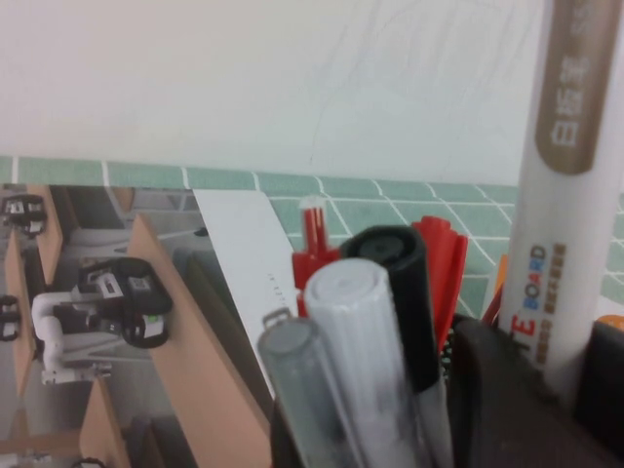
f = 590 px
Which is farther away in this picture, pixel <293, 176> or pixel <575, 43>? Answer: Looks like pixel <293, 176>.
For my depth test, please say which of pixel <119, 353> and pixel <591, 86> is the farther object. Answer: The more distant is pixel <119, 353>.
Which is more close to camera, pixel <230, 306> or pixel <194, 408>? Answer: The closer one is pixel <194, 408>.
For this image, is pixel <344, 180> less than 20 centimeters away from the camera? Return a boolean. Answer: false
